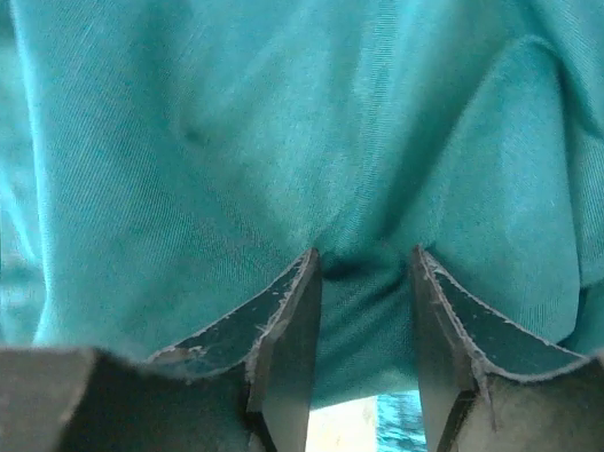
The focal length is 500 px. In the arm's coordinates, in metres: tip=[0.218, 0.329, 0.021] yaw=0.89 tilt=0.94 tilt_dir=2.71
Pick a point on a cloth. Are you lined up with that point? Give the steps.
Cloth: at (263, 94)
Spot straight below the gripper: (370, 259)
Gap right in the picture ≈ -0.038 m
Gap up in the picture ≈ 0.055 m
Picture right, in the arm's axes = (cos(yaw), sin(yaw)) = (cos(0.89), sin(0.89)) = (0.629, 0.777)
Picture up, in the arm's axes = (-sin(yaw), cos(yaw)) = (-0.777, 0.629)
Move = gap right × picture right + gap up × picture up = -0.038 × (0.629, 0.777) + 0.055 × (-0.777, 0.629) = (-0.067, 0.005) m
Target = tip + move = (0.218, 0.329) + (-0.067, 0.005) = (0.151, 0.334) m
Length of the move = √((-0.067)² + 0.005²) = 0.067 m
Lined up (within 0.02 m)? 0.067 ≥ 0.02, so no
